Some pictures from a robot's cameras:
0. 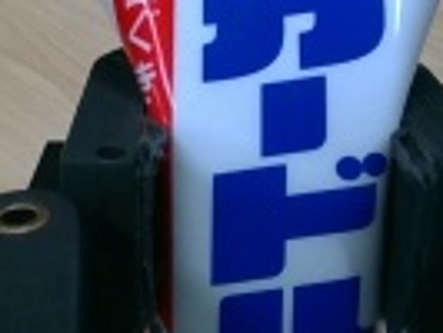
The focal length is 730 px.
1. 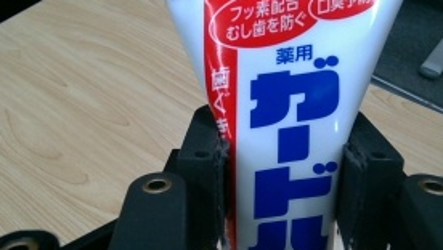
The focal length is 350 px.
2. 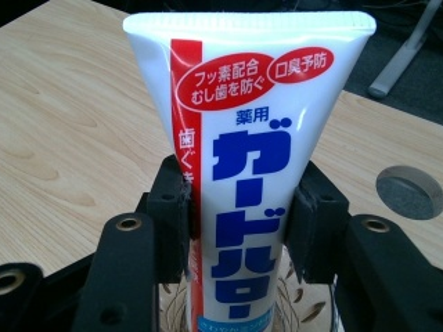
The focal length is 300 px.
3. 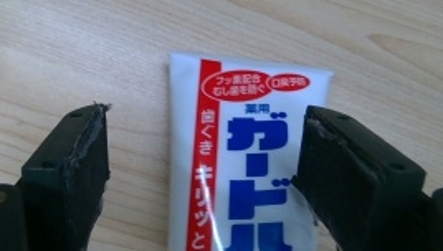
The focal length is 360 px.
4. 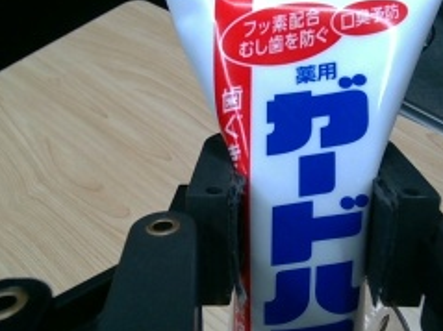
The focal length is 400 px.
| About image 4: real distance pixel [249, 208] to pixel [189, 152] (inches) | 11.8 |
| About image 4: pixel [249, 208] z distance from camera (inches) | 3.3 |
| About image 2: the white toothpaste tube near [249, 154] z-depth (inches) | 3.1 |
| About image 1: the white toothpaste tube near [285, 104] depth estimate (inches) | 3.1 |
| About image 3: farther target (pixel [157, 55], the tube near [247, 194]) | pixel [157, 55] |
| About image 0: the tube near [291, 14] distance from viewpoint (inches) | 3.1 |
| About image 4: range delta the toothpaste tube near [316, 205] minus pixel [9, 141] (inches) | -13.6 |
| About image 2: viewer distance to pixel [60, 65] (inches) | 14.2 |
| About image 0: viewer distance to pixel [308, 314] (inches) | 3.6 |
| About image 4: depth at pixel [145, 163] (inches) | 15.0 |
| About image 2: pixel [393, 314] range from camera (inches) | 2.0 |
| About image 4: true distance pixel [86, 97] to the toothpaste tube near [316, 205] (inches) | 16.4 |
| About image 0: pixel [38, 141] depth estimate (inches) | 13.3 |
